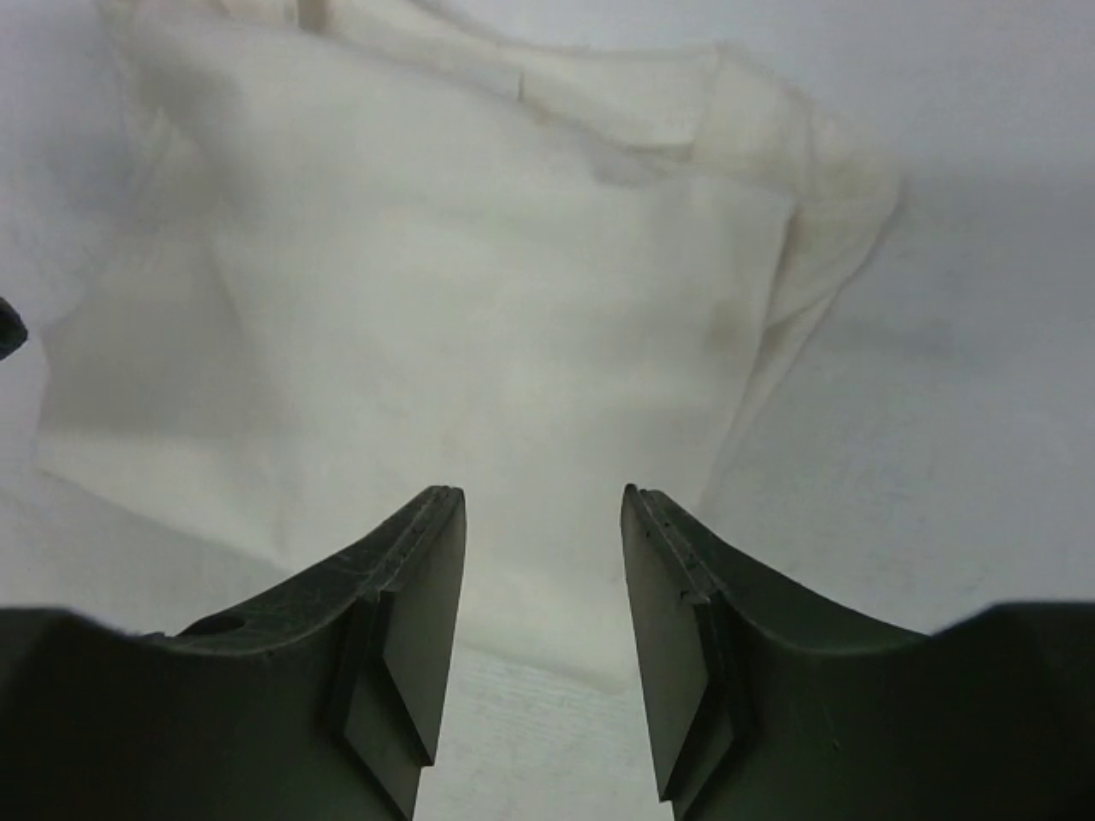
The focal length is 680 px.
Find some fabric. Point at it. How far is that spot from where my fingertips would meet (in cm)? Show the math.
Where the fingertips would meet: pixel (530, 493), depth ≈ 14.9 cm
Fabric: pixel (428, 252), depth ≈ 25.7 cm
Forward = object depth - fingertip depth = 25.7 - 14.9 = 10.8 cm
Right of the fingertips ≈ -4.1 cm
Down from the fingertips ≈ -7.8 cm
Total distance = √(forward² + right² + down²) = √(10.8² + (-4.1)² + (-7.8)²) = 13.9 cm
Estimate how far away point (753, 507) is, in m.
0.257
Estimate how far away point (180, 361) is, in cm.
29.5
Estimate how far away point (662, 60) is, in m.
0.222
